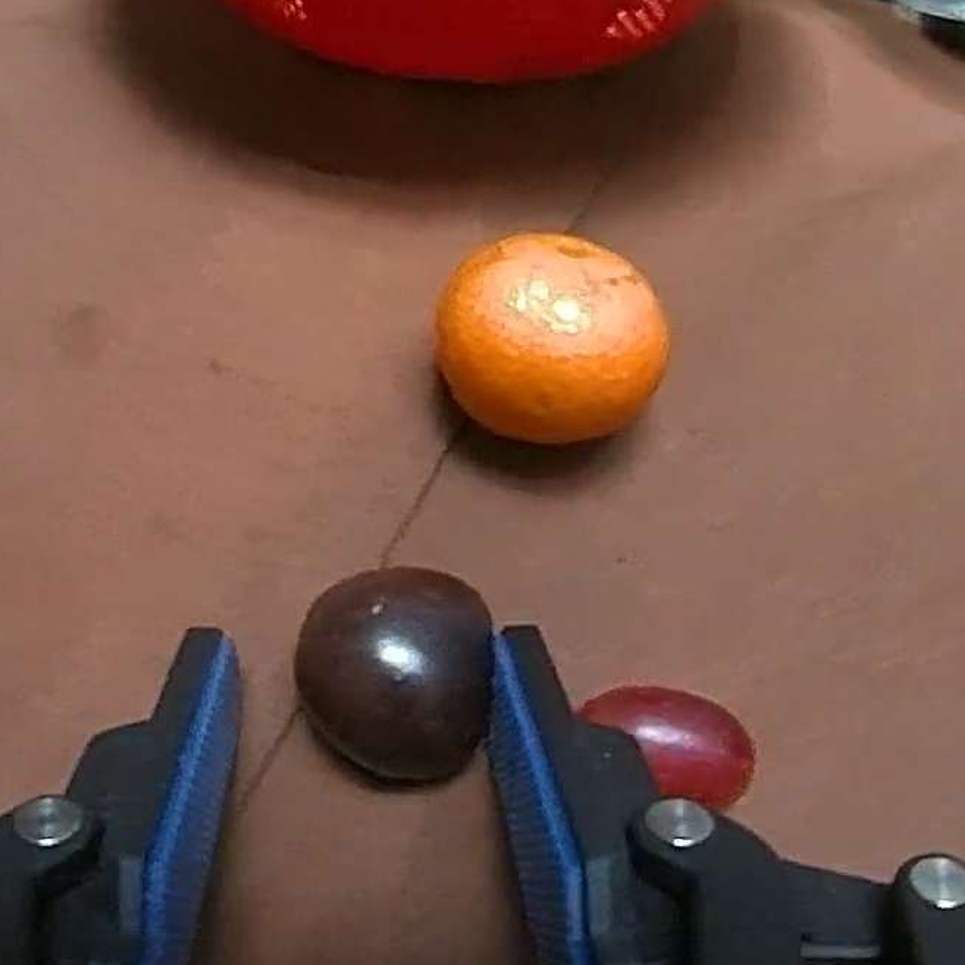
Query: In a top-bottom mirrored copy of this photo, which side shows the red grape near <674, 741>, right or left?
Result: right
Query: Suppose the red grape near <674, 741> is rotated so it points at the dark plum. Does it then point right or left in the camera's view?
Result: left
Query: Reading the image from left to right, which do you come to first, the orange mandarin near <550, 337> or the dark plum?
Result: the dark plum
